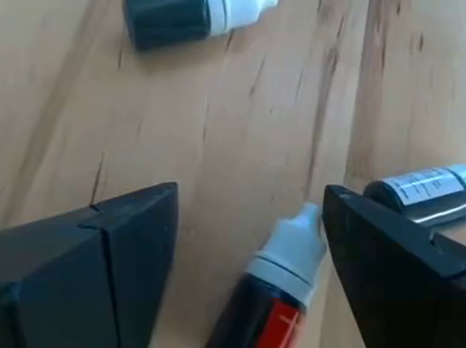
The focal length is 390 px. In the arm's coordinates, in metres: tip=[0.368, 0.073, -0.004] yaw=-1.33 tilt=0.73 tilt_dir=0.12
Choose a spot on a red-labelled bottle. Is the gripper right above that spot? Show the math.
Red-labelled bottle: pixel (282, 275)
Going straight down, the gripper lands at: (253, 204)
Error right in the picture ≈ 0.004 m
Error up in the picture ≈ -0.021 m
Picture right, in the arm's axes = (cos(yaw), sin(yaw)) = (cos(-1.33), sin(-1.33)) = (0.238, -0.971)
Picture up, in the arm's axes = (-sin(yaw), cos(yaw)) = (0.971, 0.238)
Move = error right × picture right + error up × picture up = 0.004 × (0.238, -0.971) + (-0.021) × (0.971, 0.238) = (-0.019, -0.009) m
New position = tip + move = (0.368, 0.073) + (-0.019, -0.009) = (0.349, 0.064) m
Distance to move = √((-0.019)² + (-0.009)²) = 0.021 m
Lined up (within 0.02 m)? 0.021 ≥ 0.02, so no
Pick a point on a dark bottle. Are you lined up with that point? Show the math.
Dark bottle: pixel (434, 195)
Going straight down, the gripper lands at: (253, 204)
Error right in the picture ≈ 0.046 m
Error up in the picture ≈ 0.000 m
Picture right, in the arm's axes = (cos(yaw), sin(yaw)) = (cos(-1.33), sin(-1.33)) = (0.238, -0.971)
Picture up, in the arm's axes = (-sin(yaw), cos(yaw)) = (0.971, 0.238)
Move = error right × picture right + error up × picture up = 0.046 × (0.238, -0.971) + 0.000 × (0.971, 0.238) = (0.011, -0.045) m
New position = tip + move = (0.368, 0.073) + (0.011, -0.045) = (0.379, 0.028) m
Distance to move = √(0.011² + (-0.045)²) = 0.046 m
Lined up (within 0.02 m)? 0.046 ≥ 0.02, so no
